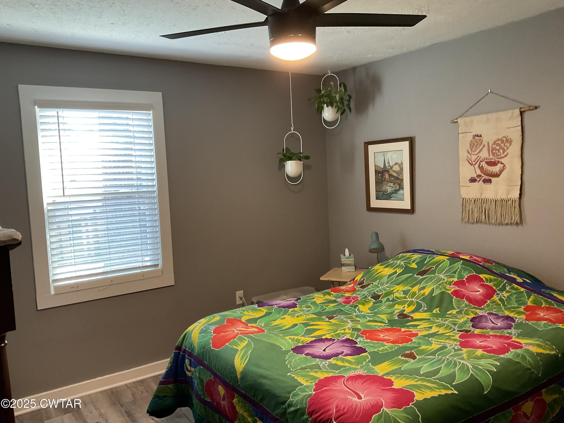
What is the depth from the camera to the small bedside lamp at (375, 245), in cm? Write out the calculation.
Opposite edges: (373, 231), (377, 263)
Actual size parallel to the image plane ~ 26.5 cm
Size in the image = sqrt((377 - 373)**2 + (263 - 231)**2) = 32 px
Focal length ~ 470 px
Depth = focal length * actual size / size in the image = 470 * 26.5 / 32 = 389.2 cm
